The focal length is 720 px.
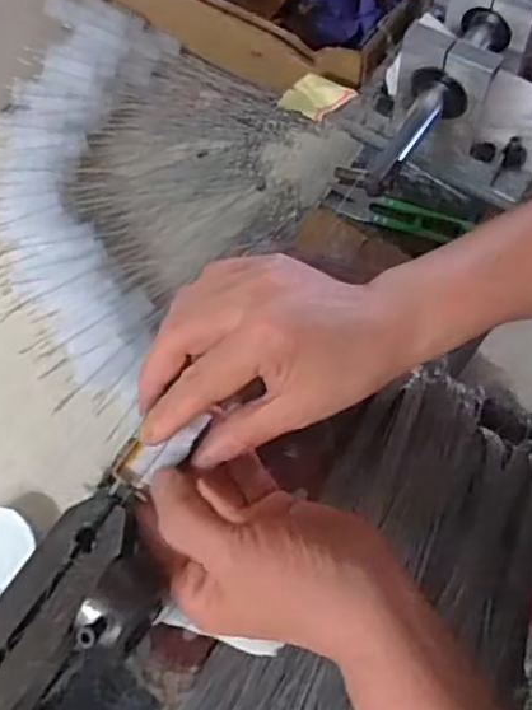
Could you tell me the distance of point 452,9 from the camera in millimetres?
472

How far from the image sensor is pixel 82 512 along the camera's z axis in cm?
33.6

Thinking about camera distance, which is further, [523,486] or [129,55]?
[129,55]

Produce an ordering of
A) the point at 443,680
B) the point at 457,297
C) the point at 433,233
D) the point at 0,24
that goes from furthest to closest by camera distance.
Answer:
1. the point at 0,24
2. the point at 433,233
3. the point at 457,297
4. the point at 443,680

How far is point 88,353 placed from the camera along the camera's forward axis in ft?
1.62

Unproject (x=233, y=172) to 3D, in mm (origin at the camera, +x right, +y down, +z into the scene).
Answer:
(-27, -154, 594)

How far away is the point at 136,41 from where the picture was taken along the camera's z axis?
62.2 cm

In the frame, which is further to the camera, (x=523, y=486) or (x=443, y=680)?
(x=523, y=486)

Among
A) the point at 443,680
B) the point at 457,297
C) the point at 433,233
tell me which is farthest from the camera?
the point at 433,233

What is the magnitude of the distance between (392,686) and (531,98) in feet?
1.29

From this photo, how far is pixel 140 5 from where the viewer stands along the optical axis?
616 millimetres

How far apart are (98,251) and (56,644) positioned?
0.937ft

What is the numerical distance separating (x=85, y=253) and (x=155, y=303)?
63 millimetres

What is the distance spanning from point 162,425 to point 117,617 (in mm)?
79

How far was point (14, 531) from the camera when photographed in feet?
1.55

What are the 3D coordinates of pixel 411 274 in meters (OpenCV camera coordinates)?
(0.074, -0.041, 0.363)

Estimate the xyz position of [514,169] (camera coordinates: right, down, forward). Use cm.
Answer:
(17.8, -13.2, 49.9)

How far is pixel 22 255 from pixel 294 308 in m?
0.28

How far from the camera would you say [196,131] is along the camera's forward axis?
604mm

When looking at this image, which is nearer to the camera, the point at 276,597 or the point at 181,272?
the point at 276,597

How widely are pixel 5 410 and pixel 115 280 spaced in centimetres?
12.1

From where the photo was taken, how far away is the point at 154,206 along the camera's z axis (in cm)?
56.6

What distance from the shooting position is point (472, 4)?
464 mm
